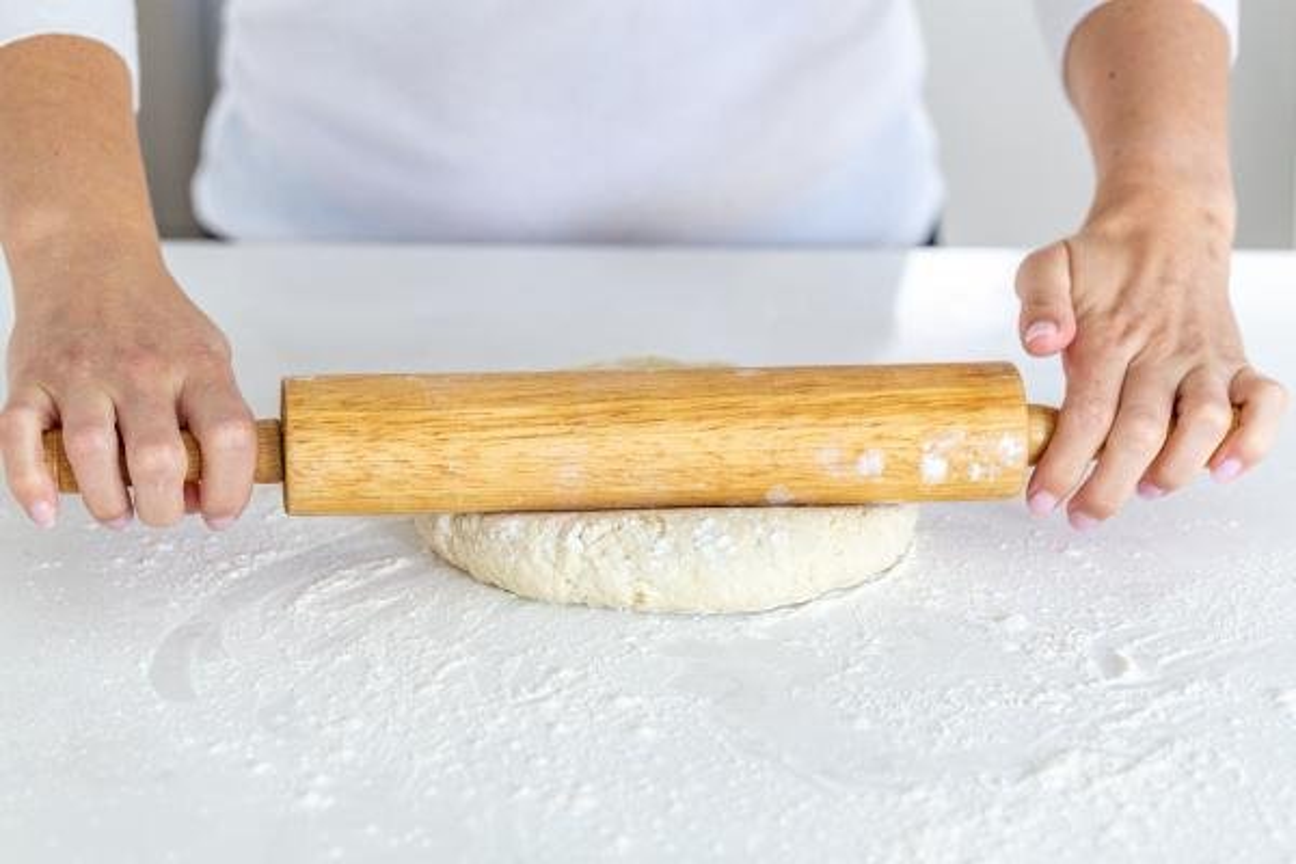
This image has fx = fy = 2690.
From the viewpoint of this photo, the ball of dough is 93.3cm away.
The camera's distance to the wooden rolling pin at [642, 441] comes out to 92.5cm.
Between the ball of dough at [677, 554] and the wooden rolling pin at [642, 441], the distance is 4.2cm.
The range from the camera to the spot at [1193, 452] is 95.7cm.
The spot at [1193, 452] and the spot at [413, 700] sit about 29.3cm from each other.
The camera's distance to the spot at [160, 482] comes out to 89.5cm.
